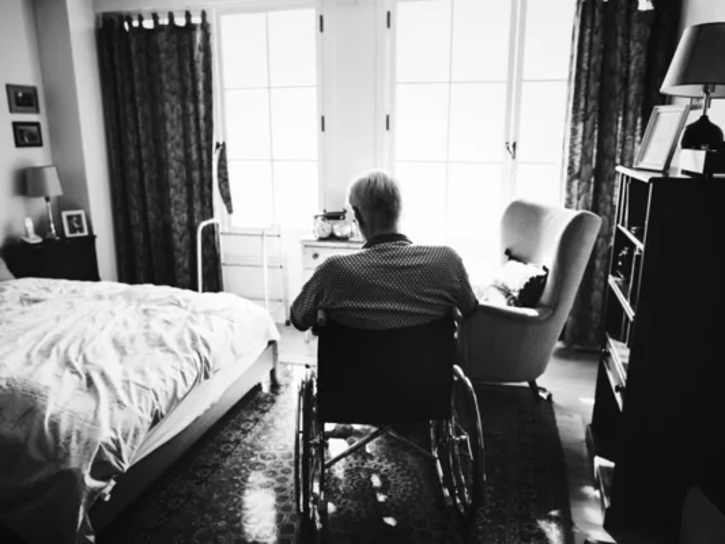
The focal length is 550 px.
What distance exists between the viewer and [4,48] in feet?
12.9

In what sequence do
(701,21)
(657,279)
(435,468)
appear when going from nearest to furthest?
1. (657,279)
2. (435,468)
3. (701,21)

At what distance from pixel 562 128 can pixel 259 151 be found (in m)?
2.30

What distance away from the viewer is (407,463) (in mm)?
2460

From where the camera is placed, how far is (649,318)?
1.79 metres

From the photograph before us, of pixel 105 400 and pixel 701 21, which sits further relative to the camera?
pixel 701 21

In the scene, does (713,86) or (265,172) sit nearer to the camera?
(713,86)

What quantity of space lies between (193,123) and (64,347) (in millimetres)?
2450

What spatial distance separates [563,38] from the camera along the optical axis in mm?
3608

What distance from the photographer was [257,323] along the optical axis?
2941 mm

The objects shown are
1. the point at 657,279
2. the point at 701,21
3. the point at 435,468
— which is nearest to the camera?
the point at 657,279

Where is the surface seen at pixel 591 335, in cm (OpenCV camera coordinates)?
(156, 43, 375)

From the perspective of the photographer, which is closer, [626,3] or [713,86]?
[713,86]

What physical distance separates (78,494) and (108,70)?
370 cm

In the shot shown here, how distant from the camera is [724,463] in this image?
1.84m

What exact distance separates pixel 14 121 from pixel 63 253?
40.6 inches

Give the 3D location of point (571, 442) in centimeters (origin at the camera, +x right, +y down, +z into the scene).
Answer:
(102, 83, 266)

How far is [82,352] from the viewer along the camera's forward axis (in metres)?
2.25

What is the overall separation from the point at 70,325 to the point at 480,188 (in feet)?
9.13

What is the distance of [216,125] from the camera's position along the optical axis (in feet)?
14.4

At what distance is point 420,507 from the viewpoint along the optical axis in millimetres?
2171

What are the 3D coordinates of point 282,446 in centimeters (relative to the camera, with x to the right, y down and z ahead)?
(-38, 83, 260)

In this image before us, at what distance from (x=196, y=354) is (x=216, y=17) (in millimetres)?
2988
